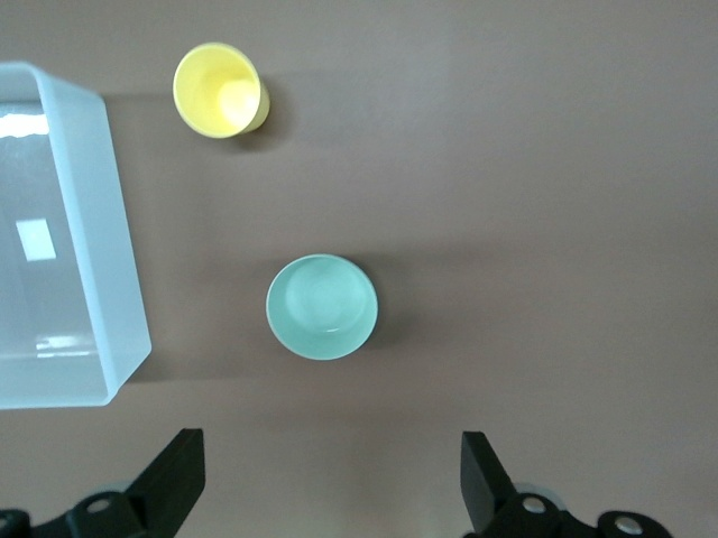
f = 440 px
Please estimate the fingertips' distance from the bowl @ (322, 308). Use m. Leave out the unit.
Answer: 0.358
